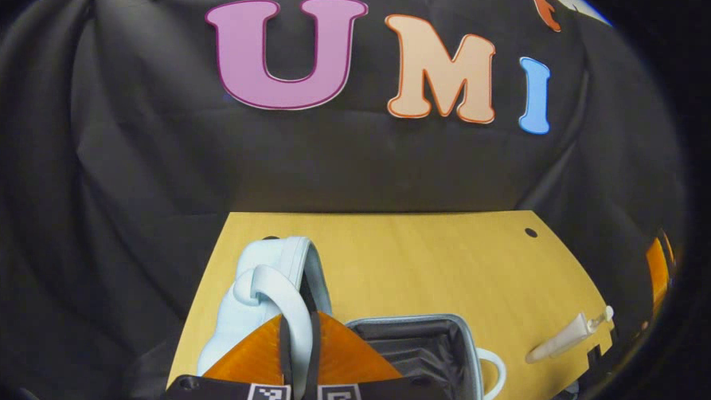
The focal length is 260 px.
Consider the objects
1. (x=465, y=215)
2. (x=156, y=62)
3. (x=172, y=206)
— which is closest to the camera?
(x=156, y=62)

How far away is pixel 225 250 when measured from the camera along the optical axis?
0.54 metres

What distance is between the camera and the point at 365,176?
25.89 inches

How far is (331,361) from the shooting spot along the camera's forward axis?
3.33 inches

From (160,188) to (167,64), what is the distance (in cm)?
38.1

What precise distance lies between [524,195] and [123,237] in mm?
1379

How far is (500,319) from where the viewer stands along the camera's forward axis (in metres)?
0.44

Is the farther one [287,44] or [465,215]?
[465,215]

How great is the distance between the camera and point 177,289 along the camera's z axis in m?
0.72

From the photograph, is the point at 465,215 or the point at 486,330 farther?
the point at 465,215

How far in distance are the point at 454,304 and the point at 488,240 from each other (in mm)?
295

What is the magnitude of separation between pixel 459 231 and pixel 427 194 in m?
0.16

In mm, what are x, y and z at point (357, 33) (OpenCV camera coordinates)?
(26, -389, 422)

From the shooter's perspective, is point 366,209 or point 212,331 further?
point 366,209

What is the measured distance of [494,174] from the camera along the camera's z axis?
29.17 inches

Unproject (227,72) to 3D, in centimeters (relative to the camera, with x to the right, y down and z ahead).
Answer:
(-24.9, -30.6, 41.8)

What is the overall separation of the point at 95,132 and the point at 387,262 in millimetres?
823

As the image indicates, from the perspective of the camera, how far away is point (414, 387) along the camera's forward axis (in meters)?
0.06

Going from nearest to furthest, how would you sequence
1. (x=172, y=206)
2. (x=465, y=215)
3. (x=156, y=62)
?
(x=156, y=62) < (x=172, y=206) < (x=465, y=215)

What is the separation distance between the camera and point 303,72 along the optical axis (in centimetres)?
45.9

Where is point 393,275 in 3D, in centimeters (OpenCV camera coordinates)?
(9.0, 18.7, 54.3)

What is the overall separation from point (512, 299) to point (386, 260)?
34.6 cm

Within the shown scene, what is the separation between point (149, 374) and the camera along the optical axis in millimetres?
477
